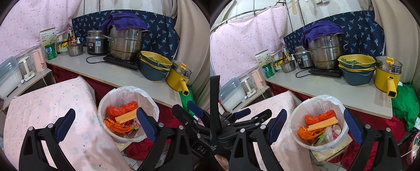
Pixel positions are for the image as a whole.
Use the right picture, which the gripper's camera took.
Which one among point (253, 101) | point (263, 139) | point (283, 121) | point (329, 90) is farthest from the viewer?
point (253, 101)

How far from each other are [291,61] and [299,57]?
5.83 inches

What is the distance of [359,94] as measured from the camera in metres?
0.370

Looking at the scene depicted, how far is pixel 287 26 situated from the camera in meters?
1.058

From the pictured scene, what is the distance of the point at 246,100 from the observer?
71.2 cm

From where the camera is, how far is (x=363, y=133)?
0.207 feet

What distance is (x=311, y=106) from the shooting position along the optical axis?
1.398ft

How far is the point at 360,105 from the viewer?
0.305m

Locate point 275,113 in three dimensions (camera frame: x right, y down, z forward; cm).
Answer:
(-23.2, 14.6, 41.2)

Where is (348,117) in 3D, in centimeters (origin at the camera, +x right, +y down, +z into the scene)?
(4.4, 3.8, 9.7)

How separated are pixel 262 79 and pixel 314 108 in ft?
2.569

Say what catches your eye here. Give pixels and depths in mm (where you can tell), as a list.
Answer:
- counter (341, 90): 425 mm
- steel steamer pot (325, 52): 512 mm
- ribbed orange foam strip (323, 123): 340 mm
- trash bin (319, 131)
- green tin (268, 70): 929 mm
- orange bag (313, 118): 378 mm

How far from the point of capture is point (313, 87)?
51.5 cm

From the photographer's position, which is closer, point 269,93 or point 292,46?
point 269,93

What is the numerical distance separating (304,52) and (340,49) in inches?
15.28

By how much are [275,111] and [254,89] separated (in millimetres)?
690

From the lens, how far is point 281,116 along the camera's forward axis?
95 mm

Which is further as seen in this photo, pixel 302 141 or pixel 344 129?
pixel 302 141
